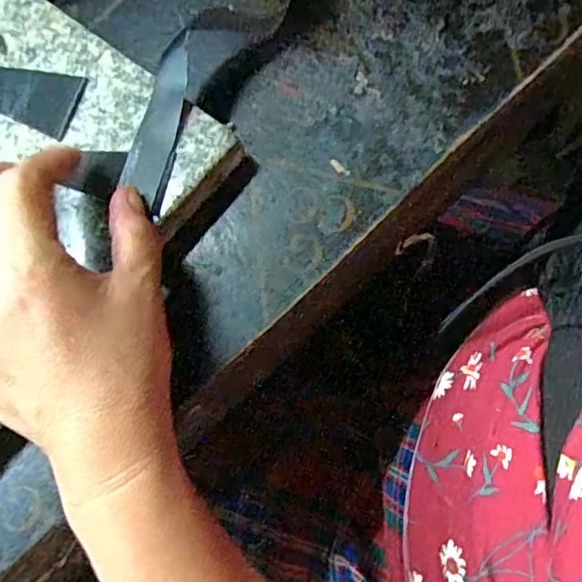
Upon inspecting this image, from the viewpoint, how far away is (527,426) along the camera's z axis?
28.2cm

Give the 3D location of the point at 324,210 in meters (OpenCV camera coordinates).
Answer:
(0.016, -0.038, 0.279)

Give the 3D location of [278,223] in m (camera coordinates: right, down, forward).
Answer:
(-0.006, -0.032, 0.280)

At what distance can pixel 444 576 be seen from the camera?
29.5cm

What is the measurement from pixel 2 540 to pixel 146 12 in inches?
10.84

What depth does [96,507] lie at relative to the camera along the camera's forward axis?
0.216m

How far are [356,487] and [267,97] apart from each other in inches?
11.22

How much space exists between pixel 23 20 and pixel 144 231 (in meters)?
0.151

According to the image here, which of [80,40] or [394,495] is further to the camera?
[394,495]

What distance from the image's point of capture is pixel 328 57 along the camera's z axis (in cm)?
30.2

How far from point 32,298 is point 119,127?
0.356ft

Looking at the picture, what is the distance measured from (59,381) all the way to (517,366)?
0.730 ft

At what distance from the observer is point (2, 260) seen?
0.214m

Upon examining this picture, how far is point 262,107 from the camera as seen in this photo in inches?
11.75

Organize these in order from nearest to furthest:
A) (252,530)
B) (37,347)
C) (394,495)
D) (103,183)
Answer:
(37,347) → (103,183) → (394,495) → (252,530)

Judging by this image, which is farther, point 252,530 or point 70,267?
point 252,530

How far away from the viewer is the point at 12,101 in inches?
11.51

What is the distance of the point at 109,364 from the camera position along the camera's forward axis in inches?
8.52

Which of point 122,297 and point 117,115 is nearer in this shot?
point 122,297

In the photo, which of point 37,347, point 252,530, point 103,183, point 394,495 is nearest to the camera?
point 37,347

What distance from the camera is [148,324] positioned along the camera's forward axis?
9.06 inches

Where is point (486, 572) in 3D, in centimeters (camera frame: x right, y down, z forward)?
(9.2, 13.3, 27.2)

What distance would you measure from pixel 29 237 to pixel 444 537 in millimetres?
242
